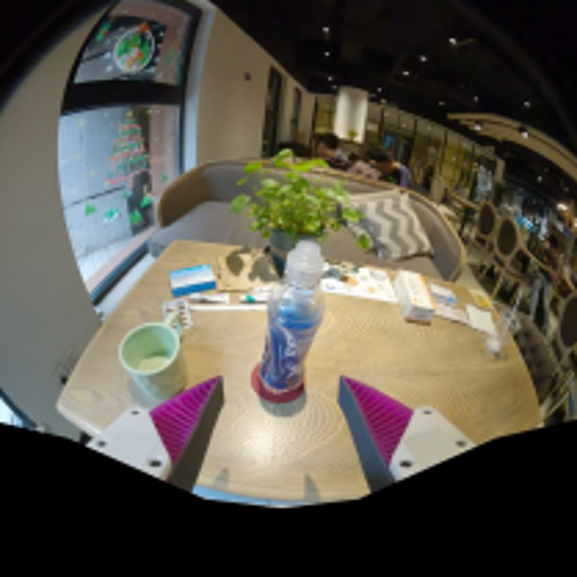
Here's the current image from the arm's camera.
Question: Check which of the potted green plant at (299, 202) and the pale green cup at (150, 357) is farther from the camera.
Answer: The potted green plant

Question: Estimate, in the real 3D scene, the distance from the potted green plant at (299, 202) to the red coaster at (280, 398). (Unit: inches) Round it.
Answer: 16 inches

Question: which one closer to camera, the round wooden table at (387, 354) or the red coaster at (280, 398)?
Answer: The red coaster

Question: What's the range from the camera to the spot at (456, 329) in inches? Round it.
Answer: 21 inches

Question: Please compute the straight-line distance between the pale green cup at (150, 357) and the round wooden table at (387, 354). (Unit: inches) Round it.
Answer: 18 inches

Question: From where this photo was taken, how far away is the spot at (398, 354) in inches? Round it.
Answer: 18 inches

